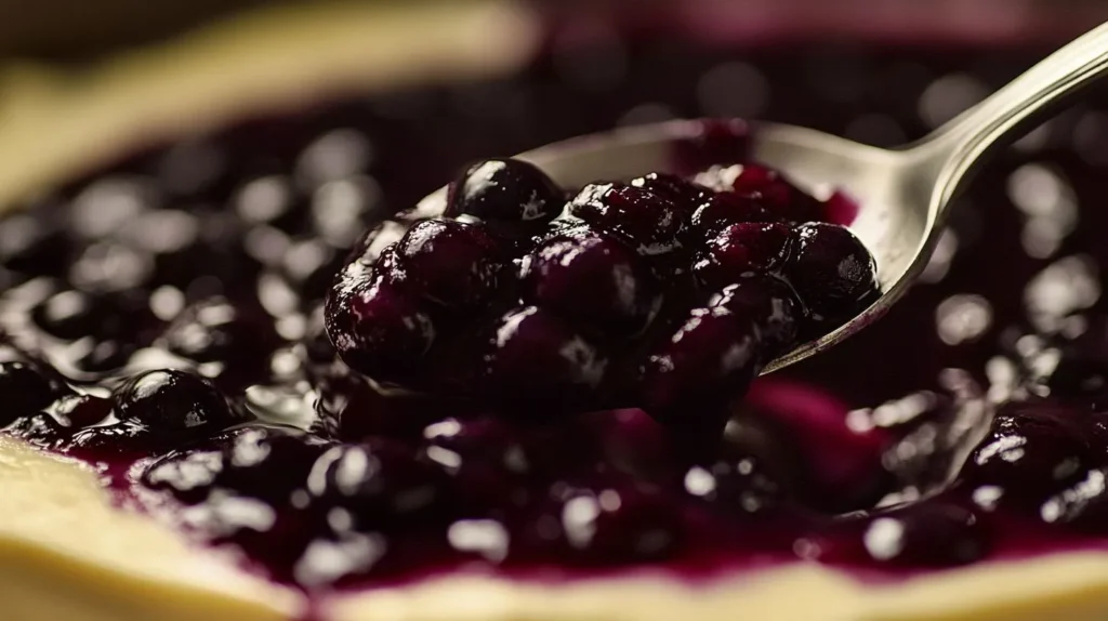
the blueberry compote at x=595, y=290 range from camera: 17.3cm
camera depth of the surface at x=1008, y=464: 17.7cm
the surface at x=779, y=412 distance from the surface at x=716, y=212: 2.7cm
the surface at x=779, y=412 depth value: 20.1cm
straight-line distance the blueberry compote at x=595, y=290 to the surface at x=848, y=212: 4.2cm
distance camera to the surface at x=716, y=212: 18.4cm
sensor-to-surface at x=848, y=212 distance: 20.3cm
